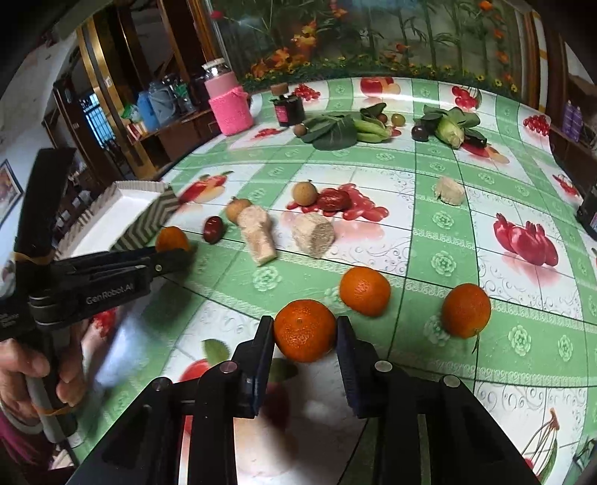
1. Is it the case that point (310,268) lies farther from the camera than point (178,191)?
No.
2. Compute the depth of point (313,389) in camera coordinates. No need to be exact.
~11 cm.
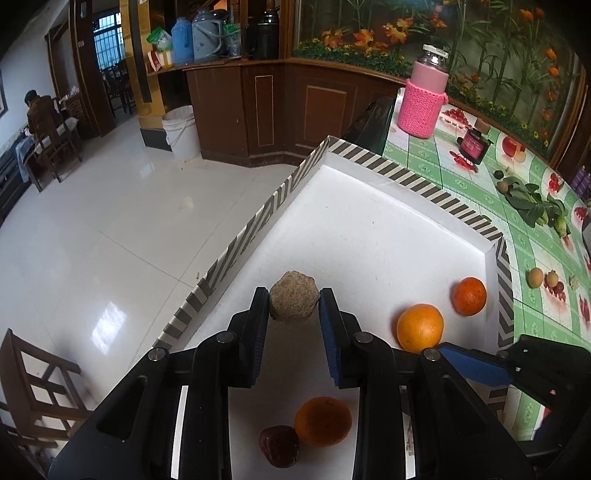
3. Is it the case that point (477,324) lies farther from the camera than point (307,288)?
Yes.
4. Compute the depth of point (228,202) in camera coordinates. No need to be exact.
~129 cm.
